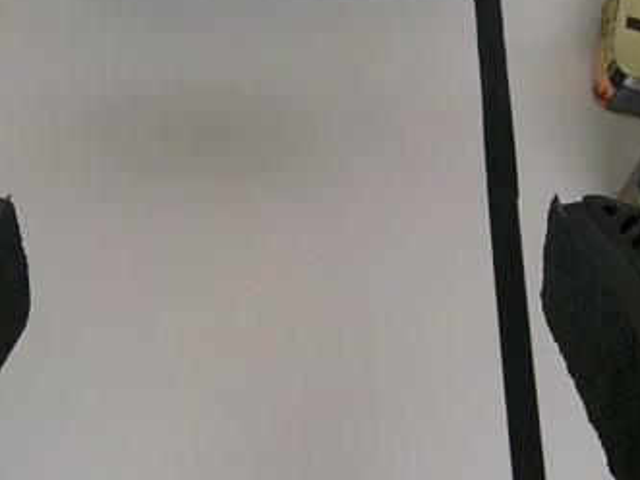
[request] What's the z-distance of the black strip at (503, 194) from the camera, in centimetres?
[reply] 47.4 cm
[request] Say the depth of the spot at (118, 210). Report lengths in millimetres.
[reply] 474 mm
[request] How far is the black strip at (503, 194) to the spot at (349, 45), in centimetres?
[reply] 14.7 cm
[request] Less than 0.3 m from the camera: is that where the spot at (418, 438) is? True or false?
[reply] false
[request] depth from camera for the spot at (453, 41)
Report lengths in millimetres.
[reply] 513 mm
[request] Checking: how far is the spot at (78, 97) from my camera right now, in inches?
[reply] 19.7 in
